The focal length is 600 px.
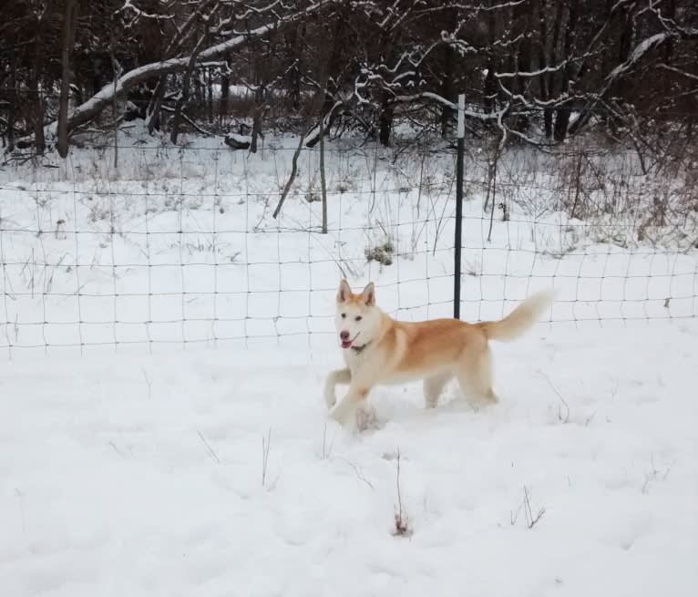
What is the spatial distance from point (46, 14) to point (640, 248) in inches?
464

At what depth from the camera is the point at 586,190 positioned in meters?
8.93

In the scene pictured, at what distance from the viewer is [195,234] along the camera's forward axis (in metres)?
7.71

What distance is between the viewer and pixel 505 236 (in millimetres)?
7855

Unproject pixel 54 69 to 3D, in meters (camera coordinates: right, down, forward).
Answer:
(-6.74, -5.23, 13.66)

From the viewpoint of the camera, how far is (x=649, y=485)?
2.85 meters

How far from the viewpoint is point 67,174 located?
35.5 ft

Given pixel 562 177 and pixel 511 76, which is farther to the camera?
pixel 511 76

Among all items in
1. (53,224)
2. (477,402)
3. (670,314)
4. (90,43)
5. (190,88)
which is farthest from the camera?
(190,88)

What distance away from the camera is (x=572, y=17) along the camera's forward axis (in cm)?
1463

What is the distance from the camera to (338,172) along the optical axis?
36.5 feet

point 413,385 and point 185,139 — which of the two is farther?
point 185,139

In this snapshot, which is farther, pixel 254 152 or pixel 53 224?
pixel 254 152

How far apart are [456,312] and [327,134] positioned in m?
11.2

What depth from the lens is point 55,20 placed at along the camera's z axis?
12.3 m

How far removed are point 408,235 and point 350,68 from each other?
4428 millimetres

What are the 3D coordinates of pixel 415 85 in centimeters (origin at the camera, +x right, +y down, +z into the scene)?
(160, -510, 1430)

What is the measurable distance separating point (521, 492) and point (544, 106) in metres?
12.1

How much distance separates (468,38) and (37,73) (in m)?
9.57

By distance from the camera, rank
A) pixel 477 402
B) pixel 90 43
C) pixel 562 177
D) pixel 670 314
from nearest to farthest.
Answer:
pixel 477 402 → pixel 670 314 → pixel 562 177 → pixel 90 43

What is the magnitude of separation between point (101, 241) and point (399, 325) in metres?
4.79

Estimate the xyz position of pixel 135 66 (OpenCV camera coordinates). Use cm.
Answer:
(-555, -604, 1552)

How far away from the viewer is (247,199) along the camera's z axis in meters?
8.41
